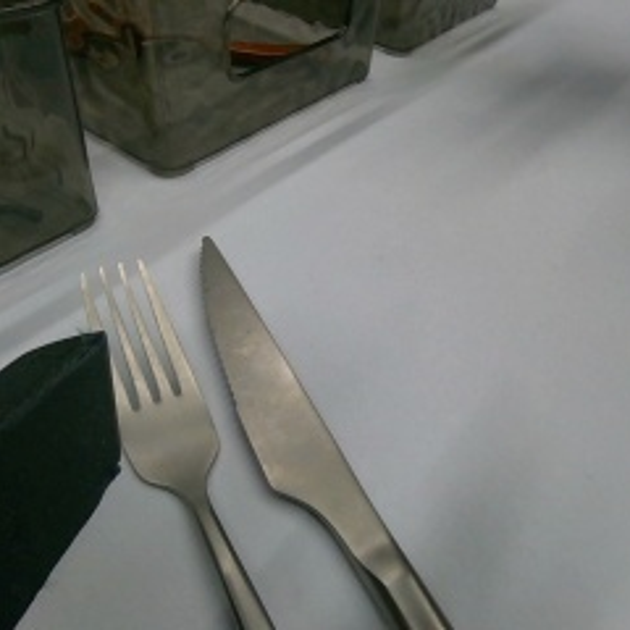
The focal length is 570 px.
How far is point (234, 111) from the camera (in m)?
0.242
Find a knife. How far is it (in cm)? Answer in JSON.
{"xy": [300, 458], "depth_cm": 15.2}
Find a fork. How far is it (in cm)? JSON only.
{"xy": [169, 437], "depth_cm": 15.4}
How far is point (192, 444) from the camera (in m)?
0.153
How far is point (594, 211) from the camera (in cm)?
25.5
